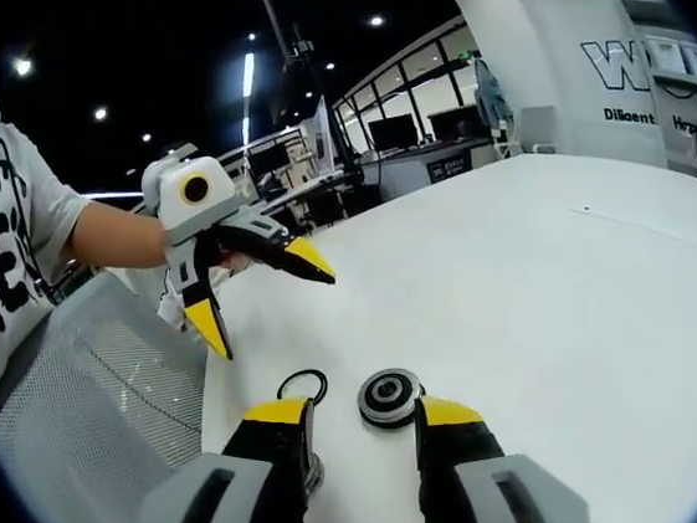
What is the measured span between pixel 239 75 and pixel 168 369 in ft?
11.271

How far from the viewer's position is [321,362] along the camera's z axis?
0.230m

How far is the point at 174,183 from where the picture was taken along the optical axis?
183mm

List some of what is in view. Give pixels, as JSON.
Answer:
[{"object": "mesh chair", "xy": [83, 430]}, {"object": "ring", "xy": [302, 385]}]

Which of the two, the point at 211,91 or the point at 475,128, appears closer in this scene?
the point at 475,128

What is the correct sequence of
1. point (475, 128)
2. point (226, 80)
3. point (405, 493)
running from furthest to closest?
point (226, 80), point (475, 128), point (405, 493)

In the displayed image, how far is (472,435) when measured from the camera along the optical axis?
2.50 inches

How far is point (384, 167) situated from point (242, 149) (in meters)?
2.929

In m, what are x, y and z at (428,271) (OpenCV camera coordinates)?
(0.097, 0.012, 0.312)

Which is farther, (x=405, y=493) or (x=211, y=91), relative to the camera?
(x=211, y=91)

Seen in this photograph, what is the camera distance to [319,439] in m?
0.152

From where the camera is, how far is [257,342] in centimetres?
29.7

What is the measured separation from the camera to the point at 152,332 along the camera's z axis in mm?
258

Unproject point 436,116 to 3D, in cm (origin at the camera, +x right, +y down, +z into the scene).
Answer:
(88.9, -150.8, 231.5)

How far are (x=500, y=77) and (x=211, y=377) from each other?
2.358 m

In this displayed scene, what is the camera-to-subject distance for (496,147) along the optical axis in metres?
1.631

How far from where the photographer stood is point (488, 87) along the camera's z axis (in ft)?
4.650

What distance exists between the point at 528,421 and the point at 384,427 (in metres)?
0.091
